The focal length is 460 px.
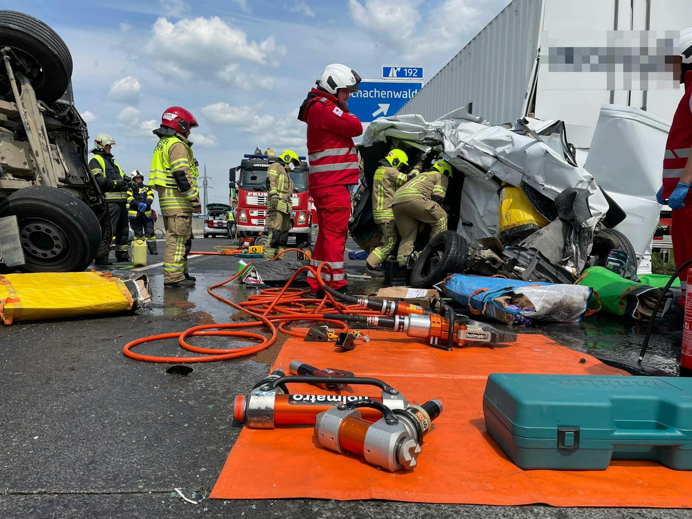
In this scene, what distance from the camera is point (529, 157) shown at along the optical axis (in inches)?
200

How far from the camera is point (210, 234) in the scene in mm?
20562

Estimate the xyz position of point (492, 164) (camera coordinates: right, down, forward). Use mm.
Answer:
(1766, -1147, 5523)

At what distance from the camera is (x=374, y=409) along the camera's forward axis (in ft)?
5.36

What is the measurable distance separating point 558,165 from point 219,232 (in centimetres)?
1692

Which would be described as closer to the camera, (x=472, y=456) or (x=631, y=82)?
(x=472, y=456)

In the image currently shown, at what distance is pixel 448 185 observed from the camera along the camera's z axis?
690cm

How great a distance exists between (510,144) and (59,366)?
4877mm

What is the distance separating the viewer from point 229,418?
1.82m

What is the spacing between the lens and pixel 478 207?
6215mm

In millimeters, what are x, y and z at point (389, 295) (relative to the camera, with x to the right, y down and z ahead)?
(405, 336, 4312)

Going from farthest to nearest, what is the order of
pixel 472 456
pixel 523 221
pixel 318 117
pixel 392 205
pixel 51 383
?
1. pixel 392 205
2. pixel 523 221
3. pixel 318 117
4. pixel 51 383
5. pixel 472 456

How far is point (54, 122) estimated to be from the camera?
584 centimetres

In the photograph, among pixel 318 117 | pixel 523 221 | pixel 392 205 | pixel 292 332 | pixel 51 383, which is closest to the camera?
pixel 51 383

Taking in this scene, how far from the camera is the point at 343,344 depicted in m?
2.68

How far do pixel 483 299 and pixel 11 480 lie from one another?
3163mm

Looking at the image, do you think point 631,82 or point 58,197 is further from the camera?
point 58,197

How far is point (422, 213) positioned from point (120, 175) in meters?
5.47

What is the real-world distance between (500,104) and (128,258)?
6853 millimetres

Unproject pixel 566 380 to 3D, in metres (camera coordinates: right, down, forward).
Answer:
(0.74, 0.40, 1.53)

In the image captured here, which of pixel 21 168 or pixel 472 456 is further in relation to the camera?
pixel 21 168

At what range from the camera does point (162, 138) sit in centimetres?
504

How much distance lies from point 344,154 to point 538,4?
12.8 feet
